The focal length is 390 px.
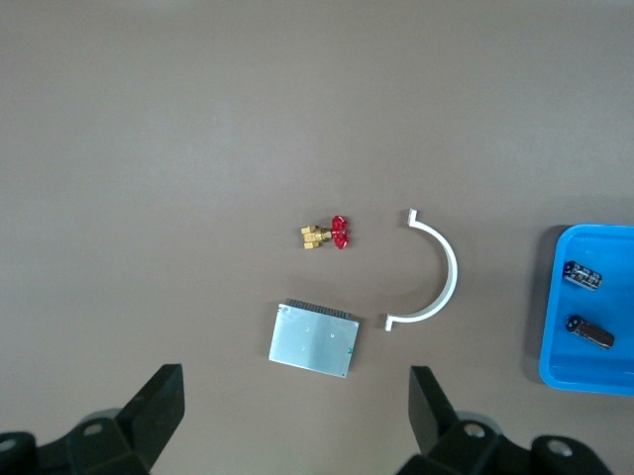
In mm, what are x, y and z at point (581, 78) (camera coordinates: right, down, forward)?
(386, -241, 562)

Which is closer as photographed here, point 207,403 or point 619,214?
point 619,214

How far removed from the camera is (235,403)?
0.679 m

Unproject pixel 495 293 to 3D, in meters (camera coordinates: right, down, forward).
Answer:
(0.283, 0.083, 0.615)

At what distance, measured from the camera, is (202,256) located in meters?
0.647

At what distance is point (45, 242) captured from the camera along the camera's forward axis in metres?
0.665

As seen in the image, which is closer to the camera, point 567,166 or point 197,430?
point 567,166

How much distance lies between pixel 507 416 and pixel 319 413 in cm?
31.9

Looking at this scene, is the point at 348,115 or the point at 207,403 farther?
the point at 207,403

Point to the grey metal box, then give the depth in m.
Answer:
(312, 340), 0.614 m

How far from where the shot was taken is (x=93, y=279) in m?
0.668

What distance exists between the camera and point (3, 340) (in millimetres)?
697

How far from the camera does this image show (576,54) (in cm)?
55.8

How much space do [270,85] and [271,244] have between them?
0.828ft

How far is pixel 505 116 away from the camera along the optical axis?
0.578m

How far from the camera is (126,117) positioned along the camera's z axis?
623 millimetres

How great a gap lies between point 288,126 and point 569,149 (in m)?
0.430

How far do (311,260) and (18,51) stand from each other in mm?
586
